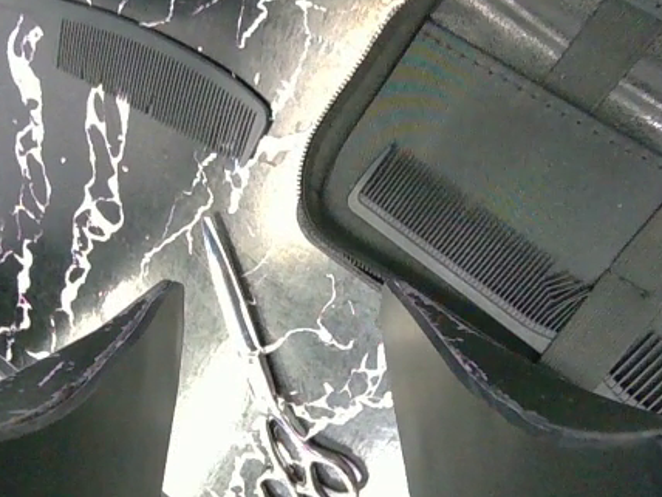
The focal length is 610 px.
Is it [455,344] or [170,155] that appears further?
[170,155]

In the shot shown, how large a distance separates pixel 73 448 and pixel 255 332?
0.658 feet

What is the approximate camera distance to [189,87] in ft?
0.82

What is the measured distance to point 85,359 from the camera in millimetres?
93

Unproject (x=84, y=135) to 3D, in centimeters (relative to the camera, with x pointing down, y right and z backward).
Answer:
(-5.4, -11.8, -27.9)

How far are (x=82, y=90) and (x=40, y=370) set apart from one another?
0.710 feet

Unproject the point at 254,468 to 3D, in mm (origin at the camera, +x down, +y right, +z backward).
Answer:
(108, -38, -303)

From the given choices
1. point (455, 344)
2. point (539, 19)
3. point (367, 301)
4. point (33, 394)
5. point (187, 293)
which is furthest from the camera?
point (187, 293)

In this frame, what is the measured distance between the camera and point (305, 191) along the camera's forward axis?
0.22m

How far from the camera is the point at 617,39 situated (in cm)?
17.8

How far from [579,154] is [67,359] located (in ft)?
0.53

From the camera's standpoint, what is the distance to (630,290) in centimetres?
19.7

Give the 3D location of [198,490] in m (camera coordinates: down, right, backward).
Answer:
(0.129, -0.071, -0.325)

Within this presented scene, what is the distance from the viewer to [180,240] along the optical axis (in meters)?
0.28

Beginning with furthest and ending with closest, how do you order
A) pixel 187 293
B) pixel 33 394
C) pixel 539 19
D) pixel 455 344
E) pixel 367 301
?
pixel 187 293
pixel 367 301
pixel 539 19
pixel 455 344
pixel 33 394

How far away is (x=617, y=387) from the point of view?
0.670 feet

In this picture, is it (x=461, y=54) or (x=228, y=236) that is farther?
(x=228, y=236)

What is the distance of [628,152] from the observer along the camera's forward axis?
0.617 ft

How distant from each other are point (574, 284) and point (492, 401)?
137mm

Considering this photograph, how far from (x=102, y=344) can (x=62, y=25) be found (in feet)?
0.72

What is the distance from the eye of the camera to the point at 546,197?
0.20 meters

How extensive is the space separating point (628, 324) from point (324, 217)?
10.5 centimetres

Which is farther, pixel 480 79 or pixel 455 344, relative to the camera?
pixel 480 79
